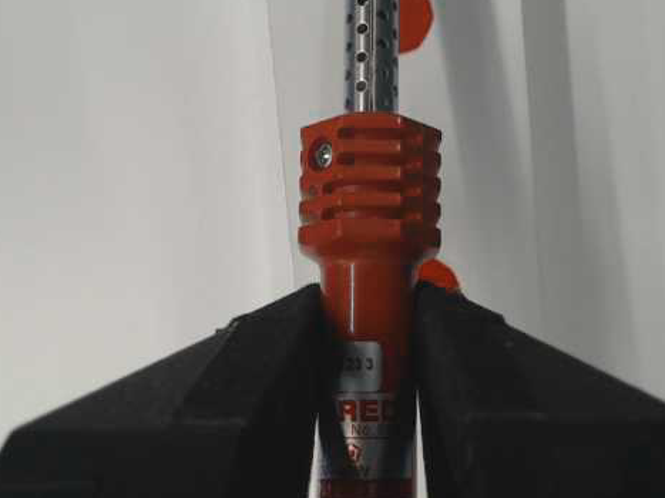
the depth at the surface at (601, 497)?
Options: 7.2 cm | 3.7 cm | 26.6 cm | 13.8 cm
7.2 cm

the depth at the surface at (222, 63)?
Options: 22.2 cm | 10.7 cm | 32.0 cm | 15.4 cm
22.2 cm

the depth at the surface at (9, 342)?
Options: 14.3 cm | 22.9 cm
22.9 cm

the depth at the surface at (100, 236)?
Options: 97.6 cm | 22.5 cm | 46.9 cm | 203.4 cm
22.5 cm

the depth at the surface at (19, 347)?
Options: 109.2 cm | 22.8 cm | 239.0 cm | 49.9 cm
22.8 cm

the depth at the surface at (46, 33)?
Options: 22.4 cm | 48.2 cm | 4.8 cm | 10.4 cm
22.4 cm

